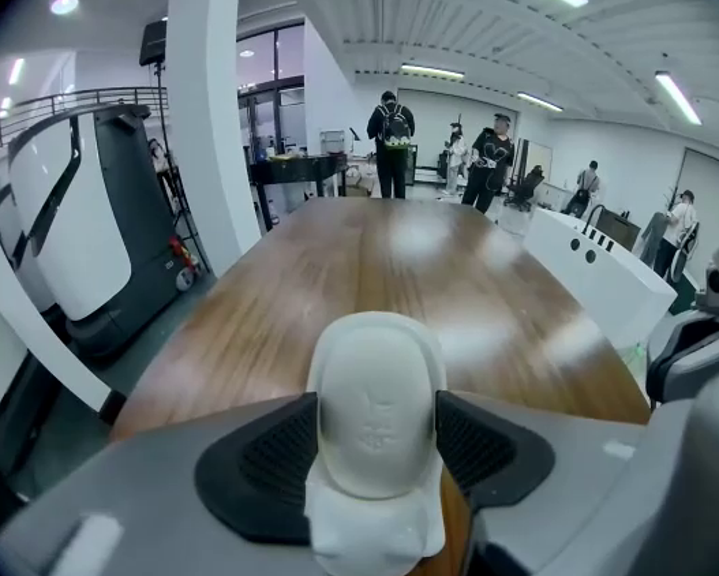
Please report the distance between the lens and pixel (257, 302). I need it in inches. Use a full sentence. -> In this image, the depth of pixel (257, 302) is roughly 10.2 in.
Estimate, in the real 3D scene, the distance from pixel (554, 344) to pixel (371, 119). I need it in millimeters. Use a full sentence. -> Going straight from pixel (554, 344) to pixel (371, 119) covers 2997 mm.
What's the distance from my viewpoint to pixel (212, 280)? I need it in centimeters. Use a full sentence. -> The depth of pixel (212, 280) is 108.8 cm.
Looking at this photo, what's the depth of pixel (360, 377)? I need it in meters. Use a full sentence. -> The z-distance from the camera to pixel (360, 377) is 0.093 m.
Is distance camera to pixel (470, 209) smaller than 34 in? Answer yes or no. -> Yes
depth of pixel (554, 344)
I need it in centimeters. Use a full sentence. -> Pixel (554, 344) sits 18.1 cm from the camera.
